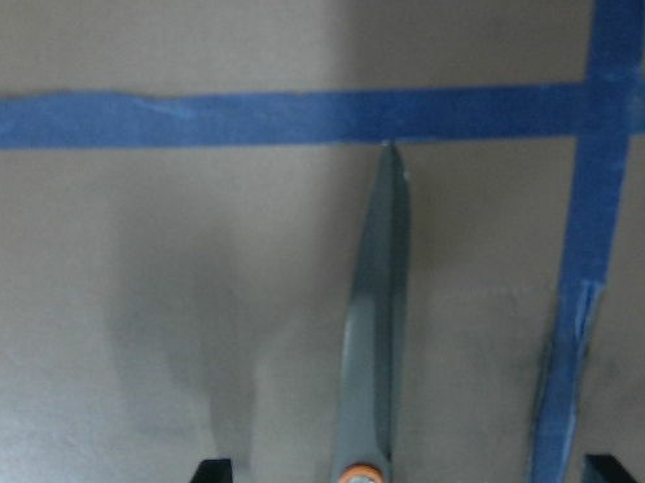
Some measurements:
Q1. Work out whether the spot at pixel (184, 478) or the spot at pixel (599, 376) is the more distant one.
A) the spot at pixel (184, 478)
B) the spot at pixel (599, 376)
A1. A

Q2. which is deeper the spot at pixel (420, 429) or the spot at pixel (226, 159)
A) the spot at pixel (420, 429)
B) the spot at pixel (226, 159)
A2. A

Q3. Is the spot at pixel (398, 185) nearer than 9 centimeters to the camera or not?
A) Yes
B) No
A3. B

